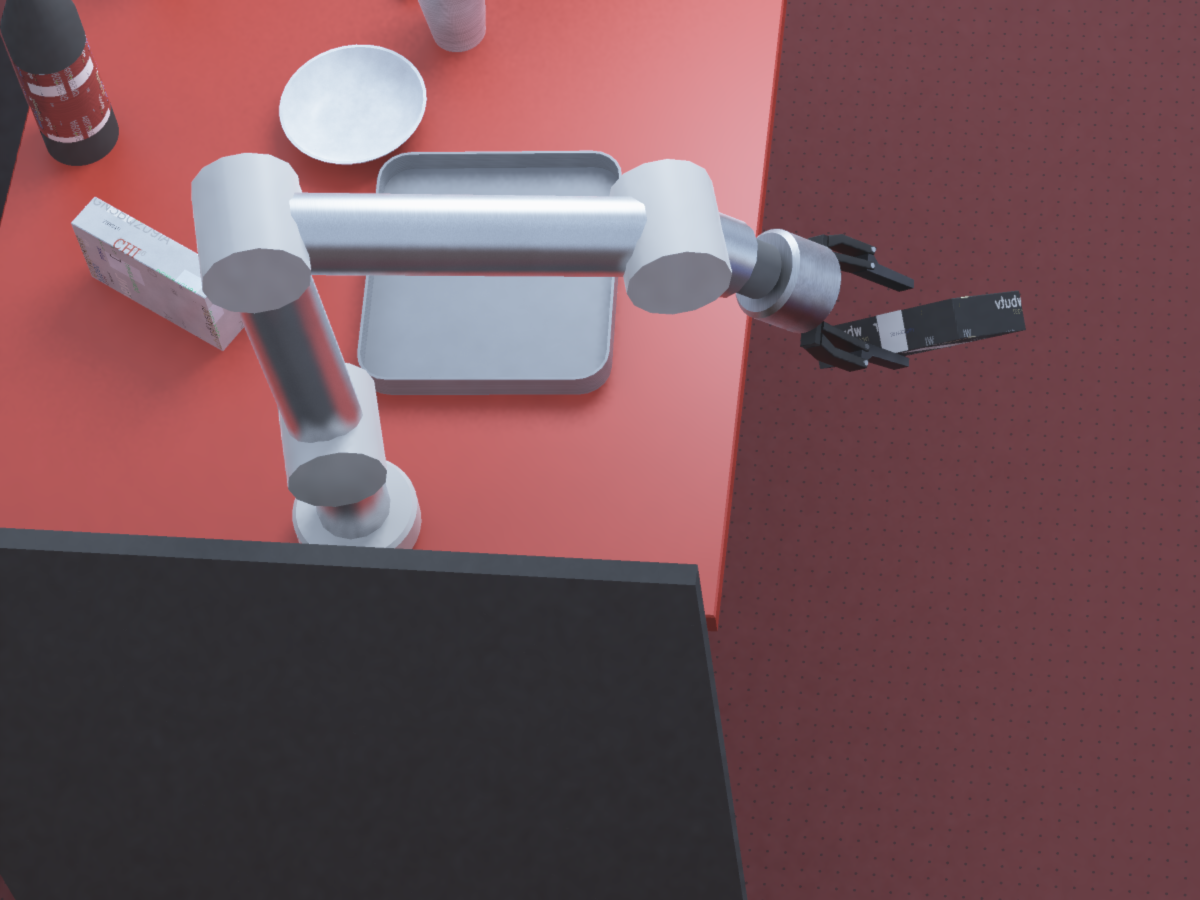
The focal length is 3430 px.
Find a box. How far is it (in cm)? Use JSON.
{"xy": [940, 324], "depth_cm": 299.2}
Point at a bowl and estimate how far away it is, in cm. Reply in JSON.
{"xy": [352, 104], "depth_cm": 345.7}
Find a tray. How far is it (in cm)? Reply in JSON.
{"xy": [491, 312], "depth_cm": 330.9}
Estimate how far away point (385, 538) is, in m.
3.151
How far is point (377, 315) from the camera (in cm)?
332.0
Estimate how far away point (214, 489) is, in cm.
323.8
